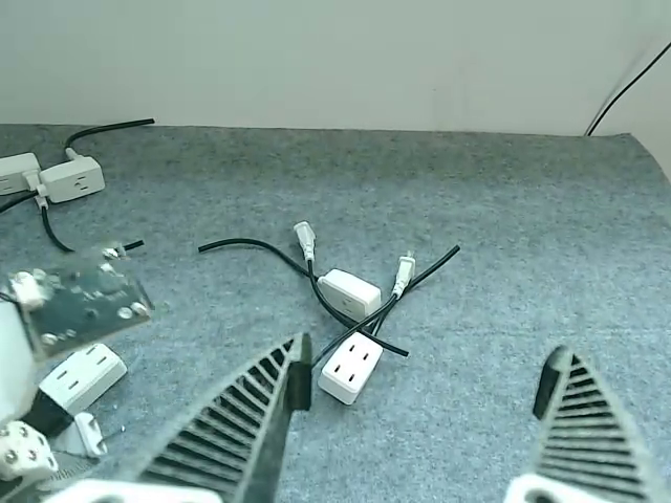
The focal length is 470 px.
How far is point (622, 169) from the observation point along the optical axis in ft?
1.721

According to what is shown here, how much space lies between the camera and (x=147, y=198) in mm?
444

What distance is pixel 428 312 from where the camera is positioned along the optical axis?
38.2 cm

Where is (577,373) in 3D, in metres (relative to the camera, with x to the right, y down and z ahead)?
(0.050, 0.026, 0.104)

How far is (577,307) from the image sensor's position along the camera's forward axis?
15.66 inches

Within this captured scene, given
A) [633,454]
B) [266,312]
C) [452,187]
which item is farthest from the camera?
[452,187]

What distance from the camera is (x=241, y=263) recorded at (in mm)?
400

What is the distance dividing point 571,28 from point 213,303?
18.19 inches

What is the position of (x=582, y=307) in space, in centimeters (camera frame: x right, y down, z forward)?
(19.6, 4.5, 39.8)

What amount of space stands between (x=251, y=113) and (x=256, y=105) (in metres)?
0.014

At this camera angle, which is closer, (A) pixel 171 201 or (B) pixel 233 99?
(A) pixel 171 201

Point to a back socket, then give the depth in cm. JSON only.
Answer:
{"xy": [348, 292], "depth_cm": 36.8}

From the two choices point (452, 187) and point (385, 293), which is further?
point (452, 187)

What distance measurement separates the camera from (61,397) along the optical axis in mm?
299

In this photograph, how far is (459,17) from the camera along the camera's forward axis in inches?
19.21

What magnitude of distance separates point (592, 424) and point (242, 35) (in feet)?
1.652

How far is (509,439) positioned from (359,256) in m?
0.185

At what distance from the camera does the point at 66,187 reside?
0.434 meters
